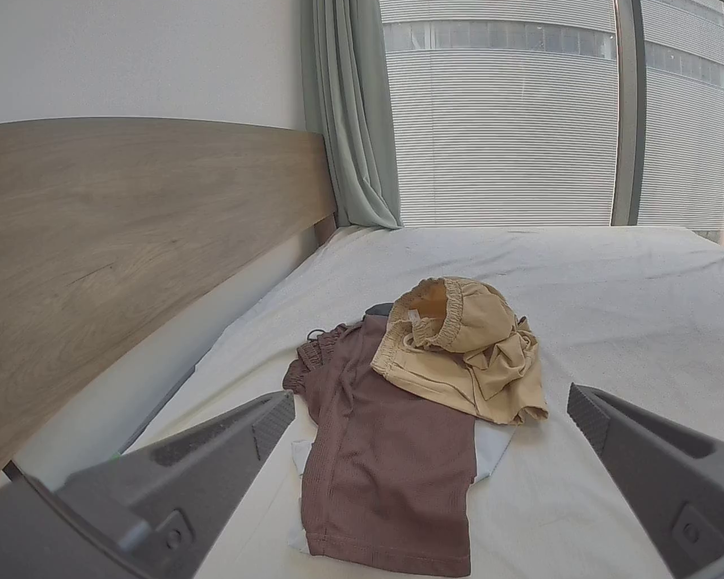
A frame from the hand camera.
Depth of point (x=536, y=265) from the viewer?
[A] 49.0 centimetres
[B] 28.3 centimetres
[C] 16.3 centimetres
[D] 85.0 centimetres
[D] 85.0 centimetres

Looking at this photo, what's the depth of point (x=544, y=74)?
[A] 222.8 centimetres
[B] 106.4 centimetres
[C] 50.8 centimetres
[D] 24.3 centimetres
[B] 106.4 centimetres

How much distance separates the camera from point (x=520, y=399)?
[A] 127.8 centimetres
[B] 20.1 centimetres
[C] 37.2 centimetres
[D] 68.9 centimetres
[C] 37.2 centimetres

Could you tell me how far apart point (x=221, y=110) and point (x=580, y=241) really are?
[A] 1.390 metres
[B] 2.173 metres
[A] 1.390 metres

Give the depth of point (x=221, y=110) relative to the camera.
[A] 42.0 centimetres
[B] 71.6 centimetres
[B] 71.6 centimetres

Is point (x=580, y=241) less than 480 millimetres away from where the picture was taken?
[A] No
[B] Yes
[A] No

